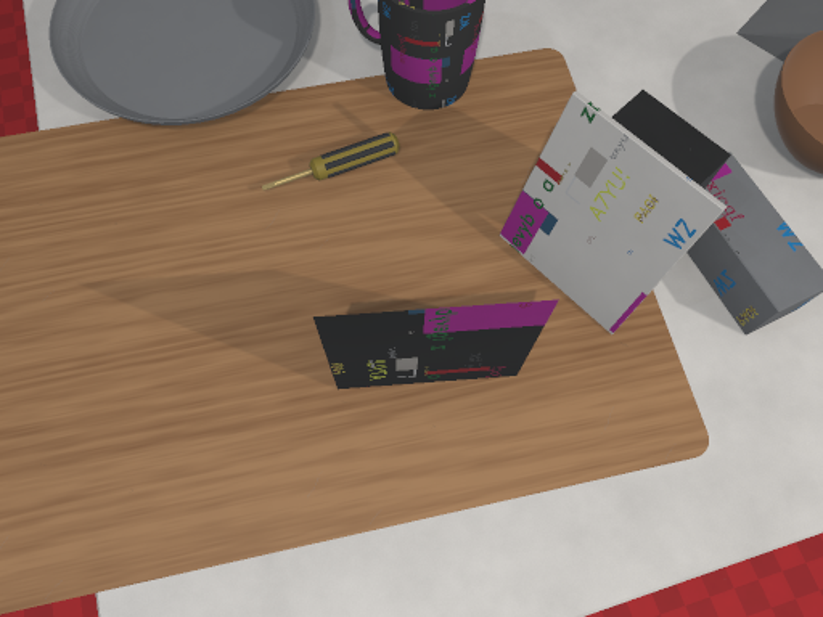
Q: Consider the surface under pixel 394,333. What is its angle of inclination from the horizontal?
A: 90 degrees.
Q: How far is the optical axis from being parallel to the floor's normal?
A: 22 degrees.
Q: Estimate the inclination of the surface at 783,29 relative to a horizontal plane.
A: 30 degrees.
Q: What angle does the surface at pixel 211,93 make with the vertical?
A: 90 degrees.
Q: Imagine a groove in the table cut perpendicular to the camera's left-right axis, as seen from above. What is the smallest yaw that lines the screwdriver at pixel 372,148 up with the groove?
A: 65 degrees.
